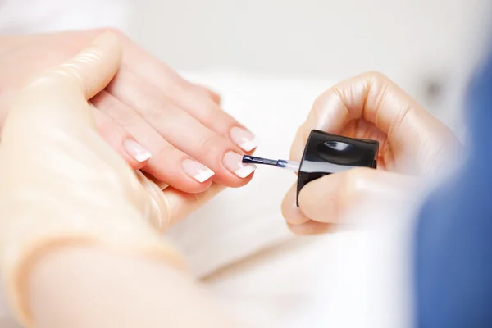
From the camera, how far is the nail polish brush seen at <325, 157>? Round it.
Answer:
Depth: 31 centimeters.
